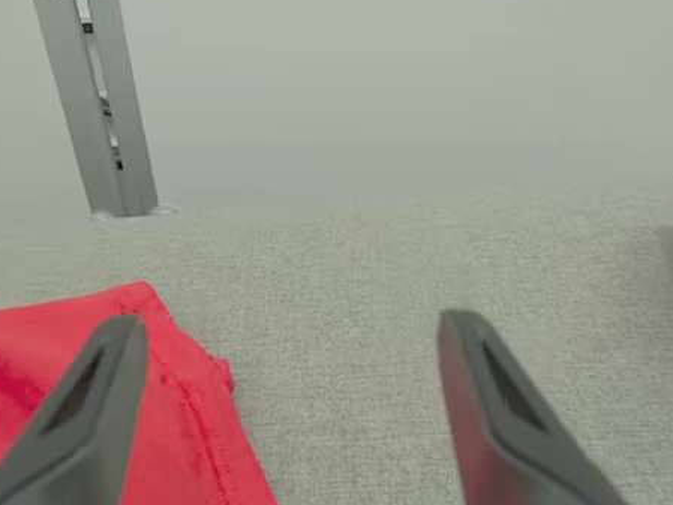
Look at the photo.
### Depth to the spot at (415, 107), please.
Its depth is about 75.2 cm.

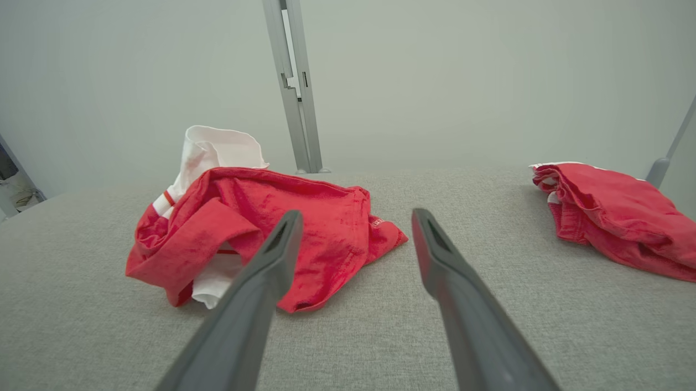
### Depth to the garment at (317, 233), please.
Its depth is about 23.7 cm.

